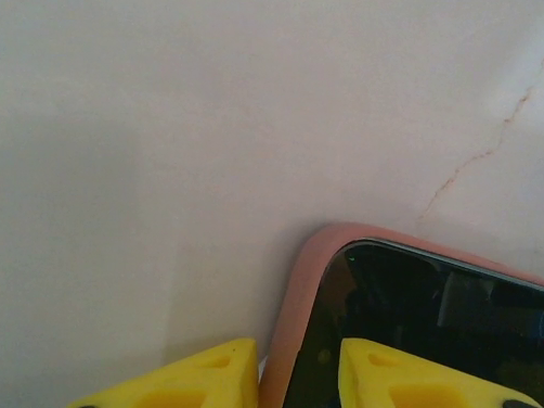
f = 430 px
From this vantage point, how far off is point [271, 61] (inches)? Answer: The camera is 3.7 in from point [271, 61].
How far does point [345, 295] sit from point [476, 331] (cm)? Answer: My estimate is 5.0 cm.
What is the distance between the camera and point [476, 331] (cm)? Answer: 12.1 cm.
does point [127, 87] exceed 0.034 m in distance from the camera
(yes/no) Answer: Yes
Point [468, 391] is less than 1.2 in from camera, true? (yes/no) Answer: No
